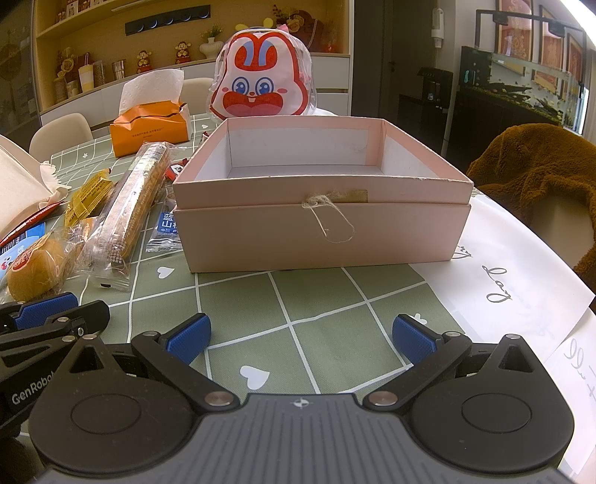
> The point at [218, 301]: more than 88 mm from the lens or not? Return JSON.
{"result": true}
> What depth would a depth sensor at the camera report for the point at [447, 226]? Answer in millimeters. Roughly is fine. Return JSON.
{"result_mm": 180}
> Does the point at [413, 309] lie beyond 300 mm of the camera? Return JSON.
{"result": false}
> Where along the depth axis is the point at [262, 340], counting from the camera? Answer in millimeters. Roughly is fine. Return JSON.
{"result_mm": 148}
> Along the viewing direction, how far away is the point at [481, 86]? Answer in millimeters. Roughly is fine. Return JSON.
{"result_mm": 1492}
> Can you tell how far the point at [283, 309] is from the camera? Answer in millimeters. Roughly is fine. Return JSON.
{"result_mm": 165}
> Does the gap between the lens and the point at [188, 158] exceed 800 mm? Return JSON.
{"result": false}
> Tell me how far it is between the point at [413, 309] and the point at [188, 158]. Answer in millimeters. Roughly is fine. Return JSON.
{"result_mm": 377}
